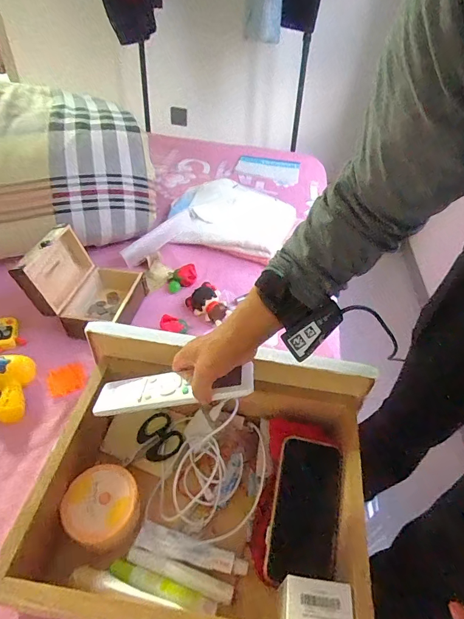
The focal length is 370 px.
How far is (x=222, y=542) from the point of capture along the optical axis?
0.445m

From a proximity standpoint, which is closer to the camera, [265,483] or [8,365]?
[265,483]

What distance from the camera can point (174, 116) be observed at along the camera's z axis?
74.46 inches

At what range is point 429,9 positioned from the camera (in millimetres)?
176

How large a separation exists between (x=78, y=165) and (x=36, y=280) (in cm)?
25.0

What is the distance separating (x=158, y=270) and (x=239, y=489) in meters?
0.473

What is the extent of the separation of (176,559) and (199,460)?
10.9 centimetres

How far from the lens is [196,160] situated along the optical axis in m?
1.182

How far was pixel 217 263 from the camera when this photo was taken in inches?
31.95

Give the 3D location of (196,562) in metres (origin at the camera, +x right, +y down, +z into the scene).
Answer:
(-0.039, 0.284, 0.434)

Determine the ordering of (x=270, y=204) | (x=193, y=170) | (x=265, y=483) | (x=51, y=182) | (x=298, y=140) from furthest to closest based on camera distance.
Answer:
(x=298, y=140)
(x=193, y=170)
(x=270, y=204)
(x=51, y=182)
(x=265, y=483)

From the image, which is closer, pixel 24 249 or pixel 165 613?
pixel 165 613

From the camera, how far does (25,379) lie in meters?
0.585

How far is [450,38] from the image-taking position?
0.568 feet

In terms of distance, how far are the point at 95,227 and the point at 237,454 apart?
0.531 metres

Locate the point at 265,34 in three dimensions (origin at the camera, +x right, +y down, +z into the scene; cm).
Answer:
(12.2, -98.7, 127.4)

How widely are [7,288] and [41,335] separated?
4.12 inches

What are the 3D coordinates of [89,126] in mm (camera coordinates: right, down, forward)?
(-303, -391, 786)

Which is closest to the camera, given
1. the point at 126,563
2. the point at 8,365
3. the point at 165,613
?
the point at 165,613

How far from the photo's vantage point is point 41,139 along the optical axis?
2.406 ft

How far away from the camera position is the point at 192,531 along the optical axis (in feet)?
1.536

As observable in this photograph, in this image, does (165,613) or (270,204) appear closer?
(165,613)

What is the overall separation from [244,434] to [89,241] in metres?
0.517
